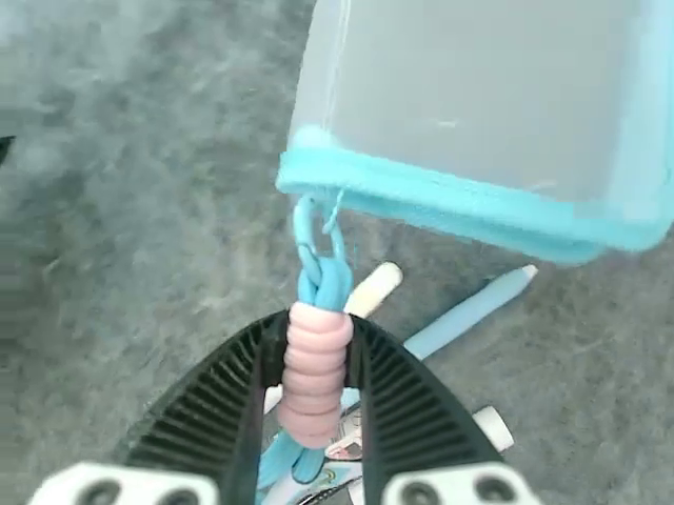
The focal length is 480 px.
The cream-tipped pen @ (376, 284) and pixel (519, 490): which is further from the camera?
the cream-tipped pen @ (376, 284)
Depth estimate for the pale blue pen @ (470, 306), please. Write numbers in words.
twenty-two centimetres
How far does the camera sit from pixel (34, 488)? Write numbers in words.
twenty-three centimetres
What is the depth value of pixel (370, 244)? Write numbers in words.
twenty-two centimetres
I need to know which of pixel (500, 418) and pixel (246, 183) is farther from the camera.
pixel (500, 418)
